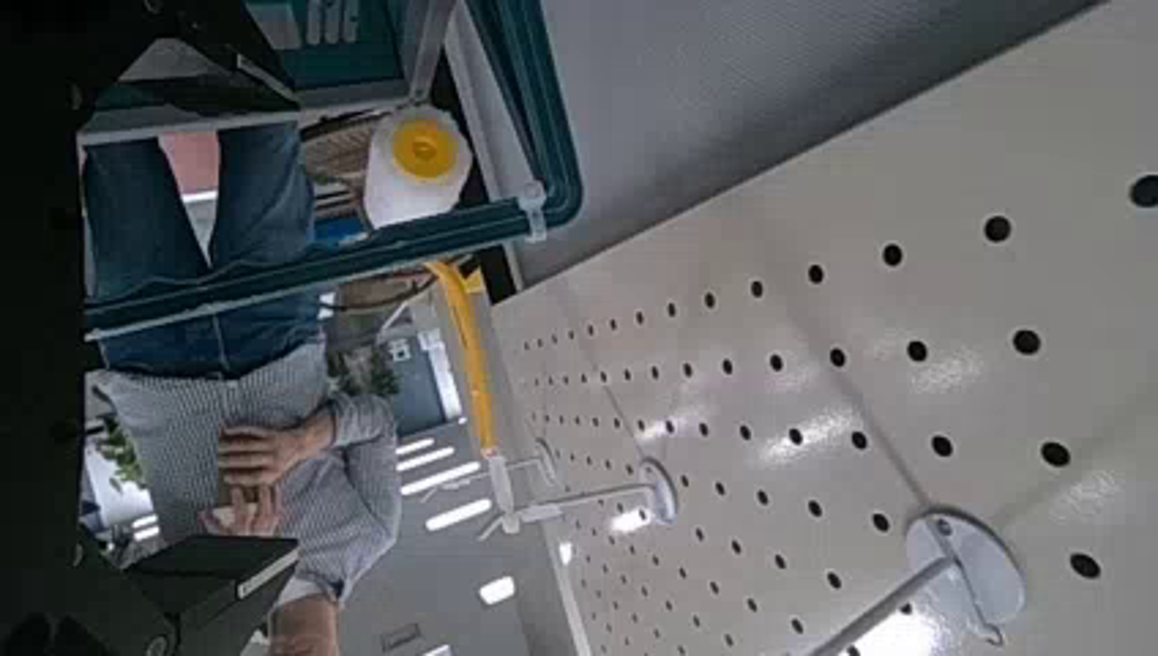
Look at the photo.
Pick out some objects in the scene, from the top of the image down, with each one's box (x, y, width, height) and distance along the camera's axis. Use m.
1. white pegboard: [494, 0, 664, 656]; 0.159 m
2. teal metal frame: [85, 0, 497, 339]; 0.175 m
3. yellow curved handle: [426, 262, 71, 194]; 0.292 m

